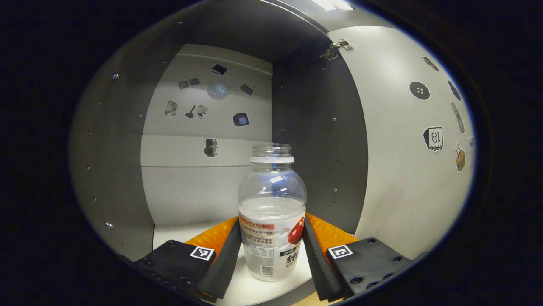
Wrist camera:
Tell me whether the spot at 252,114 is closer to the camera than the spot at 256,223. Reply YES or NO.
=> NO
Tell me whether the spot at 245,225 is closer to the camera than the spot at 224,116. Reply YES or NO.
=> YES
How far from the spot at 218,138 is the spot at 224,116?
=> 6.4 cm
At what distance from the camera does the spot at 200,224 appear?
=> 25.4 cm
Estimate how far from the lens the spot at 310,213 is.
=> 27.3 cm
At what distance from the camera does the spot at 218,138 appear?
=> 29.0 cm
